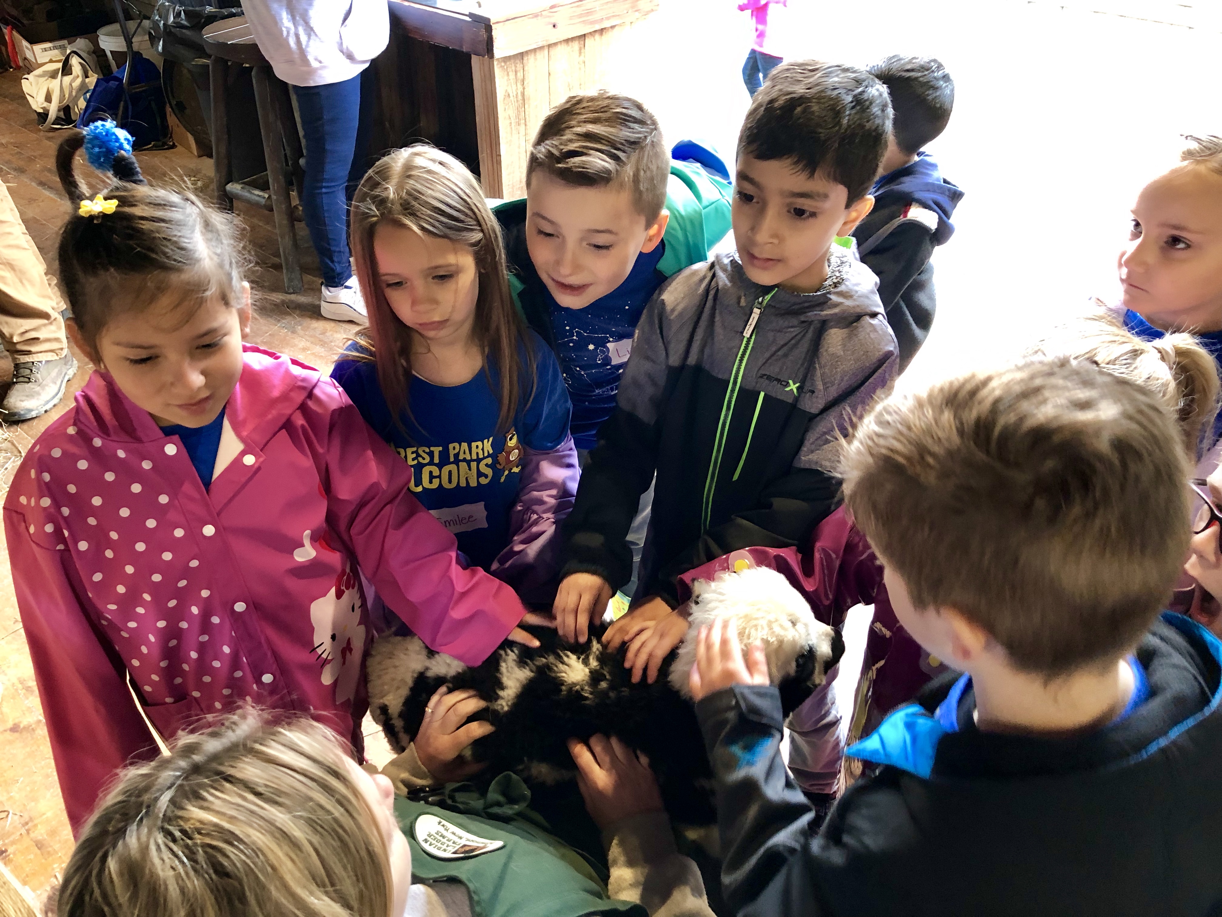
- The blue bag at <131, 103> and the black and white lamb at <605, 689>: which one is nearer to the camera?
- The black and white lamb.
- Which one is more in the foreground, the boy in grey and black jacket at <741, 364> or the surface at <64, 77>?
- The boy in grey and black jacket at <741, 364>.
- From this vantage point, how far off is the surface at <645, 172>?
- About 1.38 m.
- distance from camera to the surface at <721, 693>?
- About 1.08 m.
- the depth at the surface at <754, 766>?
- About 1.03 m.
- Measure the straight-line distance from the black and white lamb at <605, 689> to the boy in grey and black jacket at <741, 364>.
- About 0.40 m.
